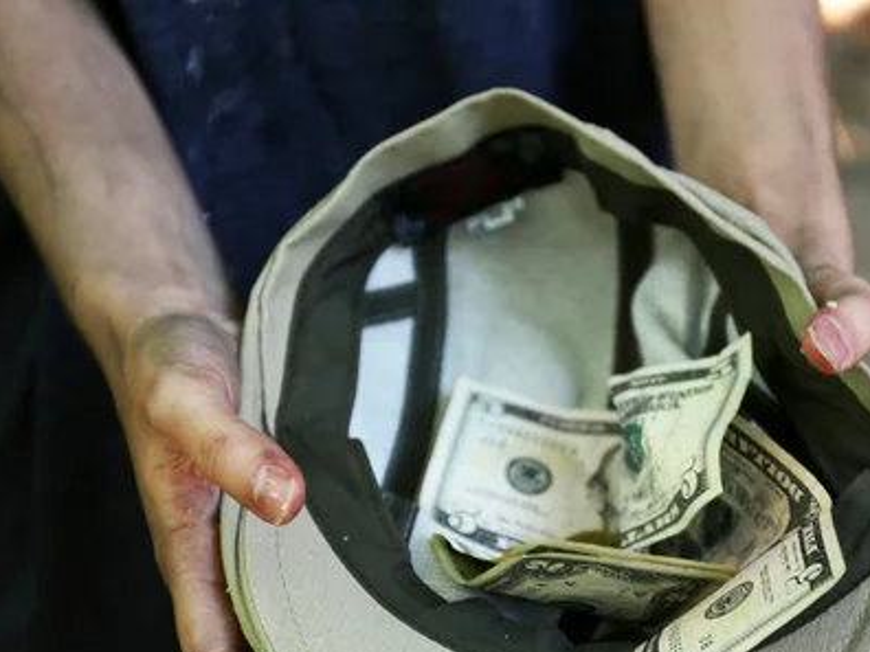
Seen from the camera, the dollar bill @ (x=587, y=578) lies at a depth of 79 cm.
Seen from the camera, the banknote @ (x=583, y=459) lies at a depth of 88 cm.
